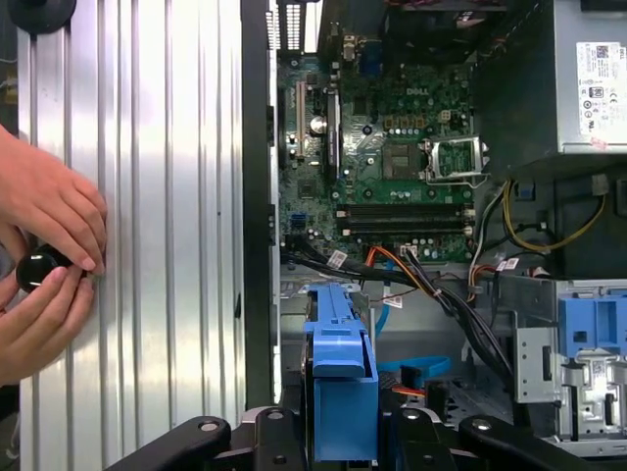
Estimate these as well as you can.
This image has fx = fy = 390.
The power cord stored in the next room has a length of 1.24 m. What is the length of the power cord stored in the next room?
The power cord stored in the next room is 1.24 m long.
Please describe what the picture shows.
The picture shows an opened desktop computer with a green circuit board, cables and a metal power supply, with a gripper holding a blue plastic part in the foreground and a person's hands at the left over a ridged metal surface.
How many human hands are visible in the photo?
Two hands
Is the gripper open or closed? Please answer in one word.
Closed
Need the closer of pixel (128, 117) and the blue carrier at (340, 377) to the camera.
The blue carrier at (340, 377)
